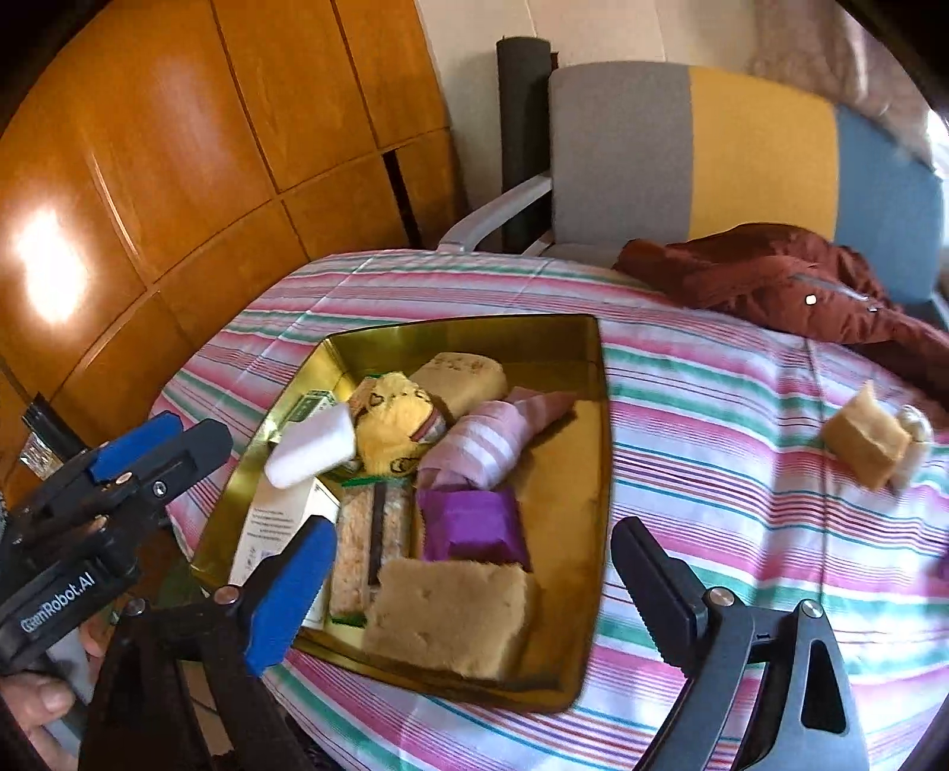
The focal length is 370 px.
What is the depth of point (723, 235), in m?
0.396
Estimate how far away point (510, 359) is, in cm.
32.5
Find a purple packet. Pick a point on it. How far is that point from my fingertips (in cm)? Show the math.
Where the fingertips would meet: pixel (476, 515), depth ≈ 12.9 cm
Purple packet: pixel (475, 525), depth ≈ 20.1 cm
Ahead = object depth − fingertip depth = 20.1 − 12.9 = 7.2 cm
Right of the fingertips ≈ 0.0 cm
Down from the fingertips ≈ 2.6 cm
Distance = √(ahead² + right² + down²) = √(7.2² + 0.0² + 2.6²) = 7.7 cm
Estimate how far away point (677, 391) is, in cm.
26.8
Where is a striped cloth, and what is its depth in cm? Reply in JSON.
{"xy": [719, 405], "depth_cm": 24.9}
